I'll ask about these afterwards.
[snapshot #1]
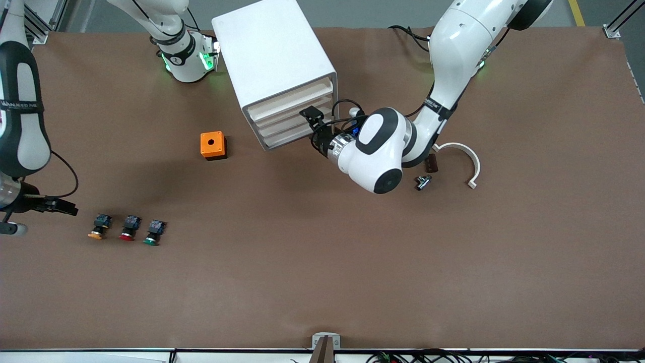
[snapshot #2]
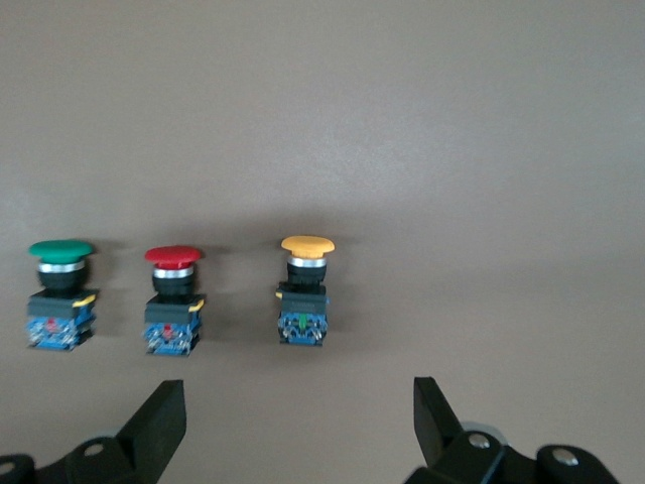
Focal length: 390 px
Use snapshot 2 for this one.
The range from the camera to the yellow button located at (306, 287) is 29.8 cm.
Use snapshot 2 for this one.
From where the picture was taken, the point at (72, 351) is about 32.0 cm away.
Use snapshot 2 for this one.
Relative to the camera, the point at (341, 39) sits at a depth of 29.5 cm.
